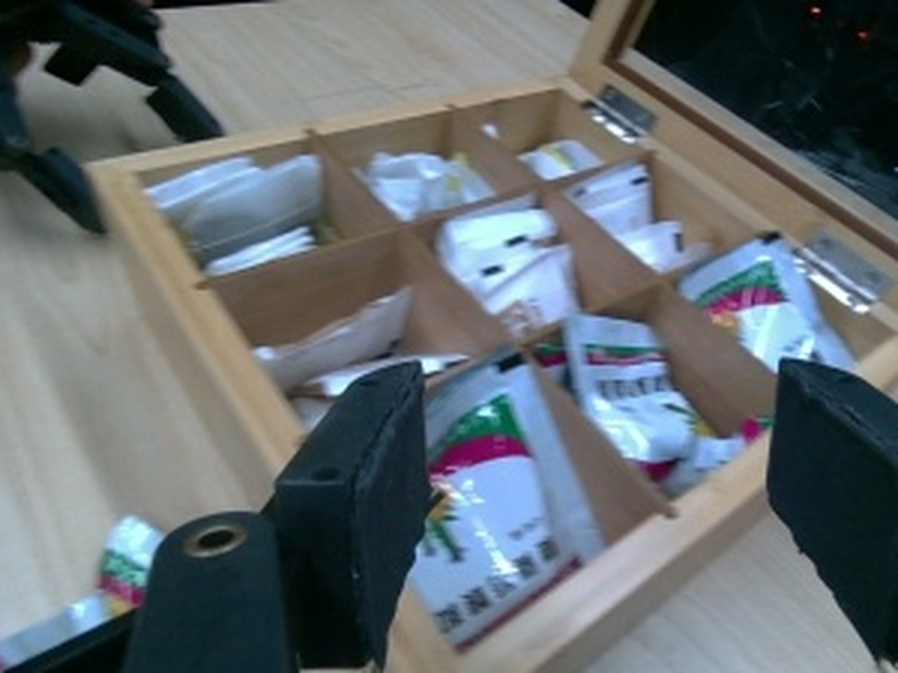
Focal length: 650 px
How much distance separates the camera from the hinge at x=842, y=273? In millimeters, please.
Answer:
271 mm
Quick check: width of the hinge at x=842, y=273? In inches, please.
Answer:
0.8 in
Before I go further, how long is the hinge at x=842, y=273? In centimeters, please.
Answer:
3.7 cm
